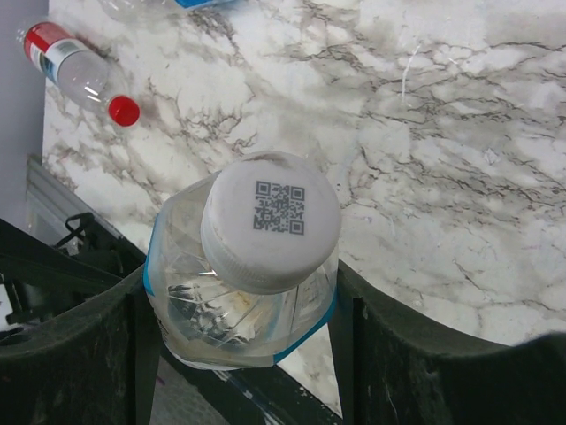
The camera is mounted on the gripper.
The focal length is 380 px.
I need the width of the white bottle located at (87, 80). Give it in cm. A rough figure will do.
6 centimetres
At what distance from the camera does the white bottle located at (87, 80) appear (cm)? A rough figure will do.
45 centimetres
